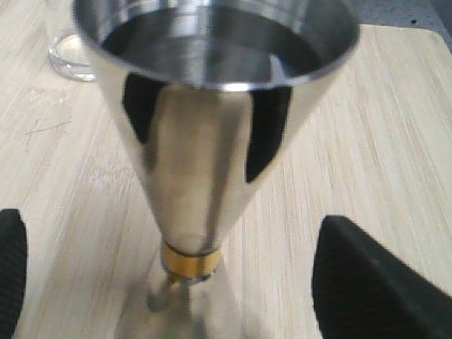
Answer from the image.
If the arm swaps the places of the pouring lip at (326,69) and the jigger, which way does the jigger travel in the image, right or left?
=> right
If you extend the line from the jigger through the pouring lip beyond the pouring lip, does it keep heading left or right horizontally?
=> right
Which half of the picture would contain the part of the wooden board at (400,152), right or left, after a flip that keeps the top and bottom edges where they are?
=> left
